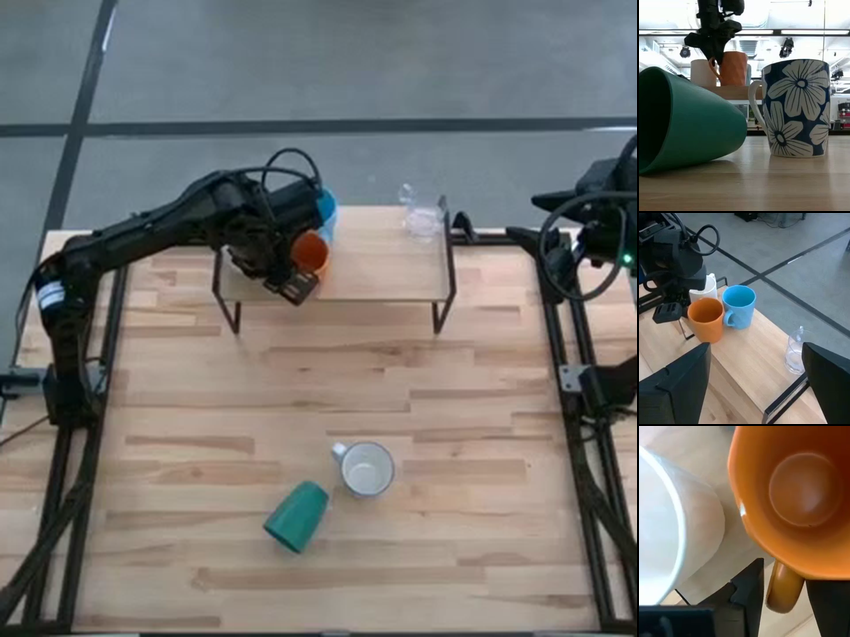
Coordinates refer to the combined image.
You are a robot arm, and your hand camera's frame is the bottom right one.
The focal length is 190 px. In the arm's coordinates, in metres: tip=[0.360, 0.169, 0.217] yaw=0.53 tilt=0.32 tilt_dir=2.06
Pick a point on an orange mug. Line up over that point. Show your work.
Orange mug: pixel (836, 496)
Where the gripper would land: (785, 566)
Offset right in the picture ≈ 0.039 m
Offset up in the picture ≈ 0.044 m
Picture right, in the arm's axes = (cos(yaw), sin(yaw)) = (cos(0.53), sin(0.53)) = (0.863, 0.506)
Picture up, in the arm's axes = (-sin(yaw), cos(yaw)) = (-0.506, 0.863)
Move = offset right × picture right + offset up × picture up = 0.039 × (0.863, 0.506) + 0.044 × (-0.506, 0.863) = (0.011, 0.058) m
Goal = tip + move = (0.360, 0.169) + (0.011, 0.058) = (0.371, 0.227) m
Distance to move = √(0.011² + 0.058²) = 0.059 m
Lined up already (within 0.02 m)? 0.059 ≥ 0.02, so no
